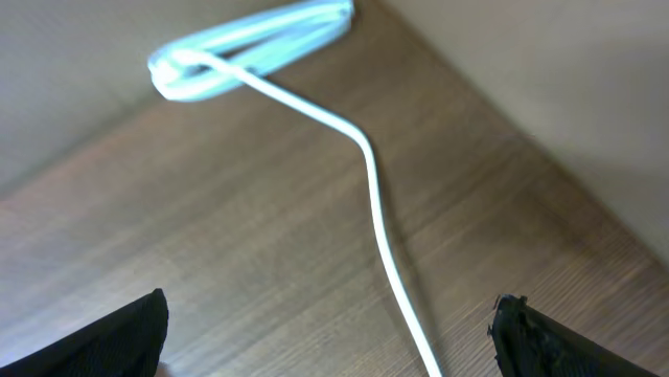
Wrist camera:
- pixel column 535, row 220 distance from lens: 28.0 cm
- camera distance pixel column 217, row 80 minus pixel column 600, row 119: 8.5 cm
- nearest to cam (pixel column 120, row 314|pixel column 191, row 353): Pixel column 120, row 314
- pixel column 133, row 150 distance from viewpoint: 32.2 cm
